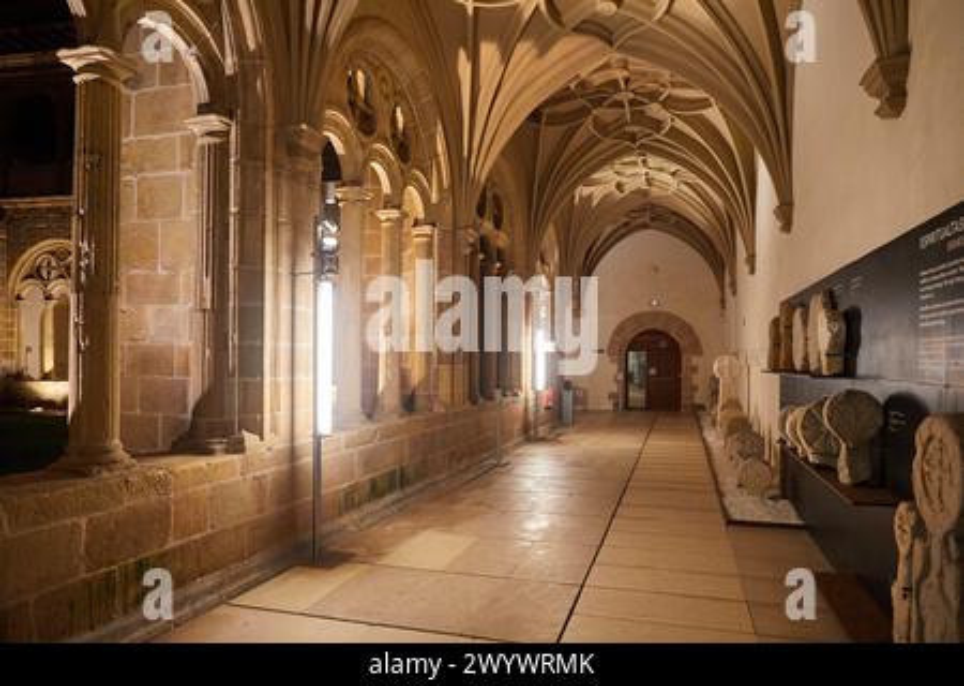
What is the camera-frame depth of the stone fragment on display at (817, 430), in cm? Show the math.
Edges: (811, 402), (827, 467)
Physical size across the line of sight ≈ 36.9 cm
Apparent size = √((827 − 811)² + (467 − 402)²) = 67 px
Focal length ≈ 630 px
Distance = focal length × physical size ÷ apparent size = 630 × 36.9 ÷ 67 = 347.0 cm
